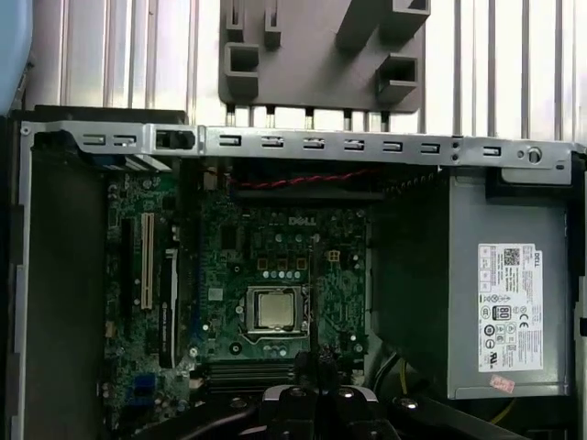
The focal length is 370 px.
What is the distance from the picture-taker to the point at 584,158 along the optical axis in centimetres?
21.7

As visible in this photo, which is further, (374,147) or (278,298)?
(278,298)

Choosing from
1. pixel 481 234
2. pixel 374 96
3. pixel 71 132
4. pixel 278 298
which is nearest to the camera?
pixel 71 132

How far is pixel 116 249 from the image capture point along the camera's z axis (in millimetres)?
332

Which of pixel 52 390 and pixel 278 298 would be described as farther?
pixel 278 298

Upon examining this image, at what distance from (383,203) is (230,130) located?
0.619 feet

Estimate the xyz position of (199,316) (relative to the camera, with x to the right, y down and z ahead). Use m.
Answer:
(-0.086, 0.085, 0.337)

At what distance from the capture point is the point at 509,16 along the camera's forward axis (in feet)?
1.28

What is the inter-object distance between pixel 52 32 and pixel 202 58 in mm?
142

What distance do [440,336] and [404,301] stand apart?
0.06 m

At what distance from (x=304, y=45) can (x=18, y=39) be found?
0.824 ft

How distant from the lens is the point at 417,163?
0.667 feet

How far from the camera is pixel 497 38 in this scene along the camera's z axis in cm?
38.9

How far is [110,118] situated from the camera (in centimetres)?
21.0

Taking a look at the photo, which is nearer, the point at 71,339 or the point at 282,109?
the point at 71,339

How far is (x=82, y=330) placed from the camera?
0.28 meters

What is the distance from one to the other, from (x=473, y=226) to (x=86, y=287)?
0.956ft

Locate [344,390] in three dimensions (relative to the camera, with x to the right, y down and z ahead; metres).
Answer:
(0.017, 0.055, 0.120)

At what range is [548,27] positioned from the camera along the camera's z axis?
0.40 metres

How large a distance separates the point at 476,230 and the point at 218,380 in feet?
0.84

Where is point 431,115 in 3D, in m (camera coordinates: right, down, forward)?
(0.146, -0.114, 0.379)

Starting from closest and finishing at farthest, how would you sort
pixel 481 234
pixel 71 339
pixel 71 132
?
pixel 71 132, pixel 481 234, pixel 71 339

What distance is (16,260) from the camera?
183 millimetres
